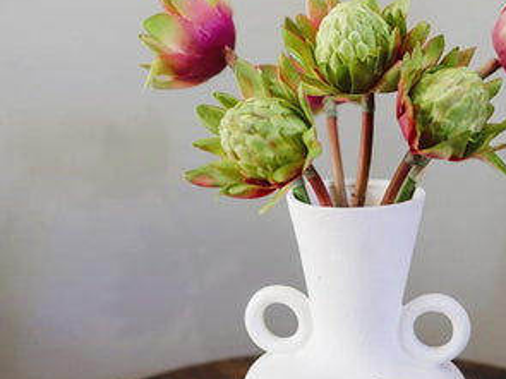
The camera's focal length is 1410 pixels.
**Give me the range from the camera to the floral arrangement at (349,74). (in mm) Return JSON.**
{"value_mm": 1079}

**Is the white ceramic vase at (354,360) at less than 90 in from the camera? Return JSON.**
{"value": true}

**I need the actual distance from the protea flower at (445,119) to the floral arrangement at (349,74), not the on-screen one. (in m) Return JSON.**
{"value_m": 0.084}

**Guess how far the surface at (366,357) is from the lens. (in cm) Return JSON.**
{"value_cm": 113.8}

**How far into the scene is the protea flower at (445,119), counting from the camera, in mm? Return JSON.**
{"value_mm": 1054}

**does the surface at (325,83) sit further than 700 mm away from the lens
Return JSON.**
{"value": true}

